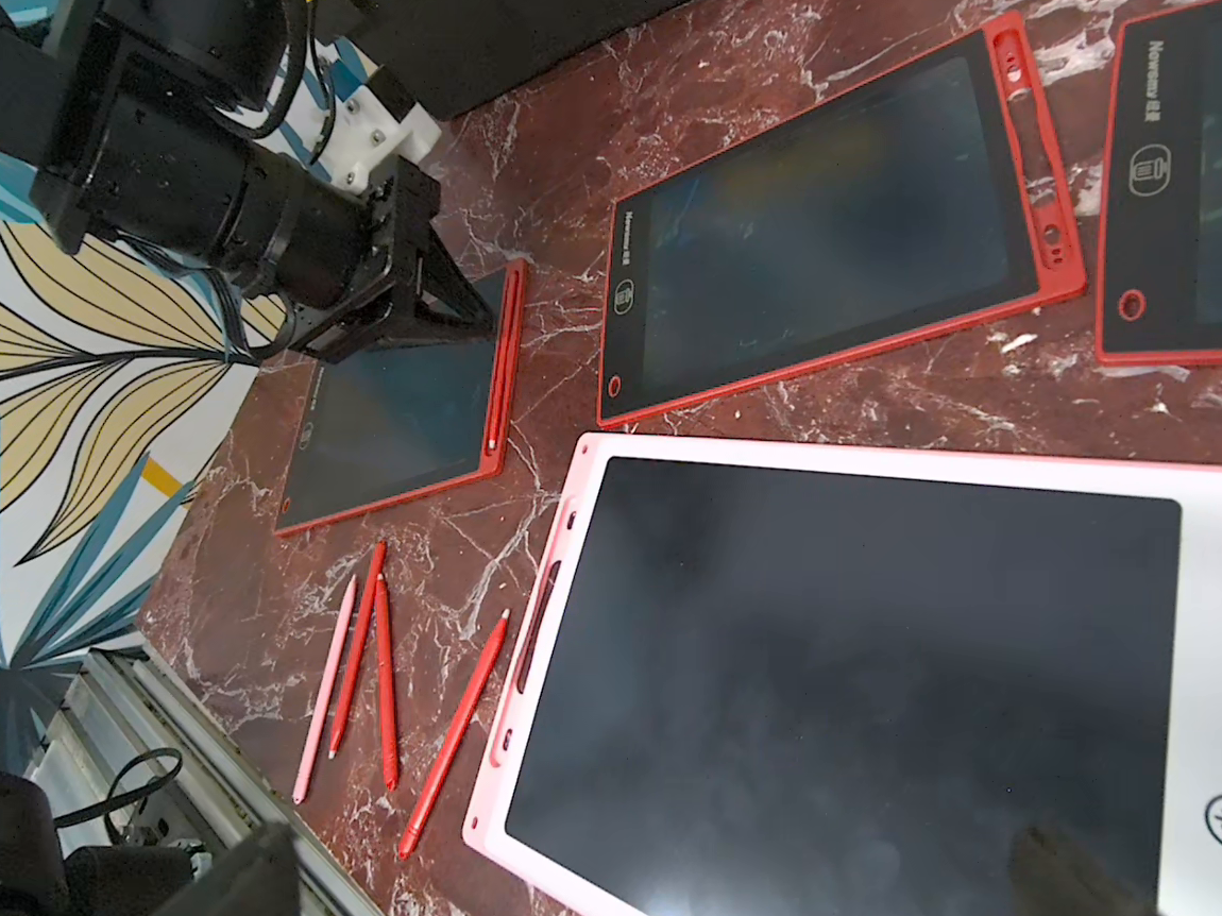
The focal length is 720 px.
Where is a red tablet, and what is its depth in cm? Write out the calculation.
Location: (868, 227)
Opposite edges: (606, 280), (1059, 150)
Apparent span = sqrt((1059 - 606)^2 + (280 - 150)^2) = 471 px
Actual span: about 22.4 cm
Depth = focal length * actual span / apparent span = 720 * 22.4 / 471 = 34.2 cm
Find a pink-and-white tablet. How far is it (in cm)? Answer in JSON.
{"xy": [853, 657], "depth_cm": 25.9}
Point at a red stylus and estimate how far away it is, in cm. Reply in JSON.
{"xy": [464, 714], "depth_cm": 35.3}
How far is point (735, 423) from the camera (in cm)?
32.9
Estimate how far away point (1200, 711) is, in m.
0.20
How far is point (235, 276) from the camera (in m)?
0.32
